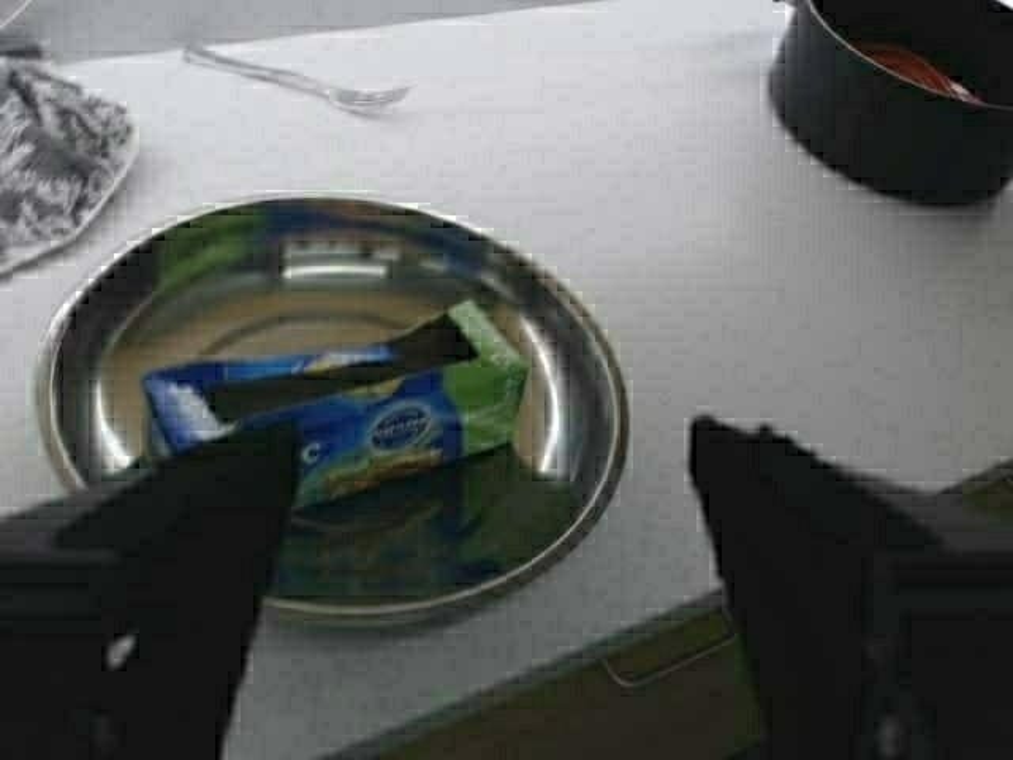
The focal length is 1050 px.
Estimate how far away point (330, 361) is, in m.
0.495
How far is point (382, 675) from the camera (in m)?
0.460
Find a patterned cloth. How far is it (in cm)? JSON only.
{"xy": [68, 143], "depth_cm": 60.5}
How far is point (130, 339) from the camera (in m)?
0.541
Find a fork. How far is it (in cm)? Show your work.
Position in the image: (350, 98)
Opposite edges: (187, 61), (396, 102)
Size in pixels = √((396 - 187)² + (102 - 61)²) = 213 px
True size ≈ 14.2 cm
Distance from the camera = focal length · true size / size in pixels = 1050 · 14.2 / 213 = 70.0 cm
